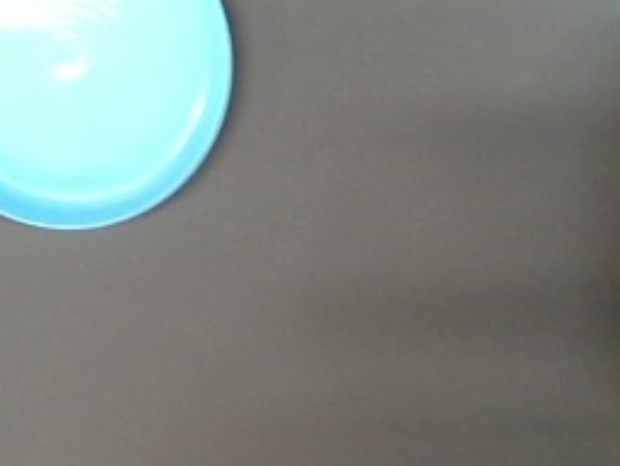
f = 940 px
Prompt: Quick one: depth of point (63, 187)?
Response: ~54.0 cm

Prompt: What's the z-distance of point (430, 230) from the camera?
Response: ~56.6 cm

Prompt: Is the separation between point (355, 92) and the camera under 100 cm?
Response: Yes

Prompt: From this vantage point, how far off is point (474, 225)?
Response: ~56.7 cm

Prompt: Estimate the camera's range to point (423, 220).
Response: ~56.4 cm

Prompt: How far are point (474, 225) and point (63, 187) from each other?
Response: ~24.3 cm

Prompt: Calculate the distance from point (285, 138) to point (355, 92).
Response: ~4.8 cm

